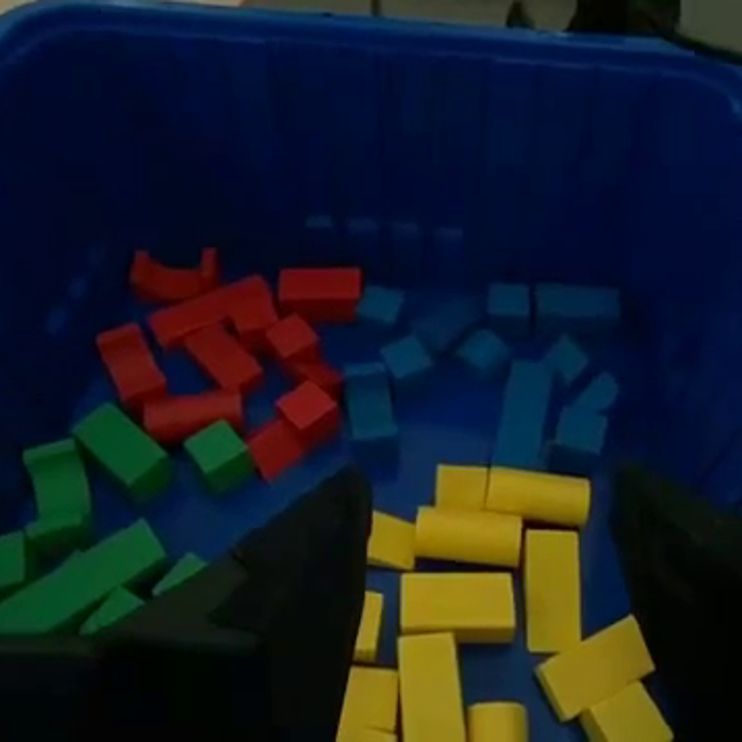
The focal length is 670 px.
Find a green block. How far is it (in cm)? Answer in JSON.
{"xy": [122, 446], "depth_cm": 40.9}
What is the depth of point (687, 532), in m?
0.080
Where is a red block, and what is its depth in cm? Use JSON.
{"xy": [122, 343], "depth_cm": 46.6}
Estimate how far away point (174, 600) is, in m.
0.062
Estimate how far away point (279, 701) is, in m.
0.061
